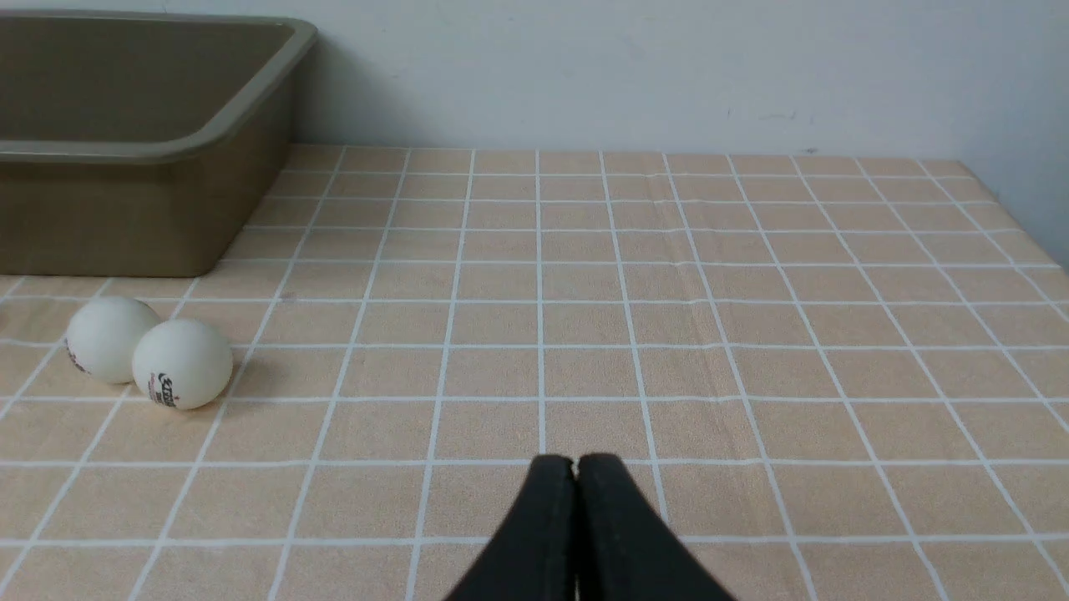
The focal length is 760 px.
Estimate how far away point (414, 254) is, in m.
0.45
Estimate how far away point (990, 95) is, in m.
0.54
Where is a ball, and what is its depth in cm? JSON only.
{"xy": [184, 360], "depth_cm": 32.3}
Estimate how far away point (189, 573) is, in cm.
27.8
